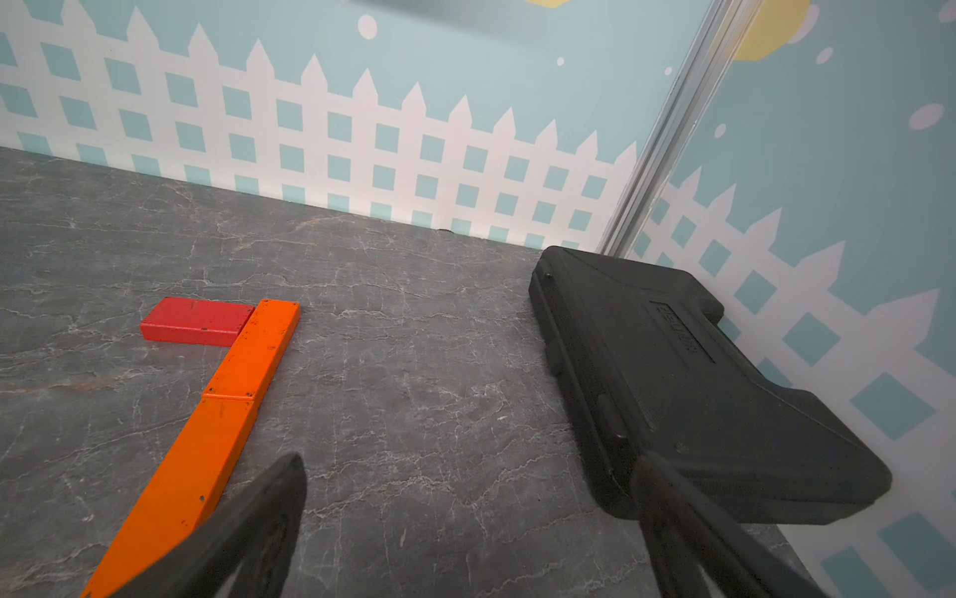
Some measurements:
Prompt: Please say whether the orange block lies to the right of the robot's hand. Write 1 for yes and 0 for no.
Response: 0

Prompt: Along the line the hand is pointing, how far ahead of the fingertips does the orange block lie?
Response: 12 centimetres.

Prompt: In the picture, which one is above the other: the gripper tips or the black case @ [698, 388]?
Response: The black case @ [698, 388].

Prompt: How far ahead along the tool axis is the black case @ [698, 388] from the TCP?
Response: 12 centimetres.

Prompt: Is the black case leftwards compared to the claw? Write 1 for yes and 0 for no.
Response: 0

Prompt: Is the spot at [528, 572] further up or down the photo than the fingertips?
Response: Down.

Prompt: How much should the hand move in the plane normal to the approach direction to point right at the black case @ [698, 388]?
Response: Right: 16 centimetres, then down: 7 centimetres.

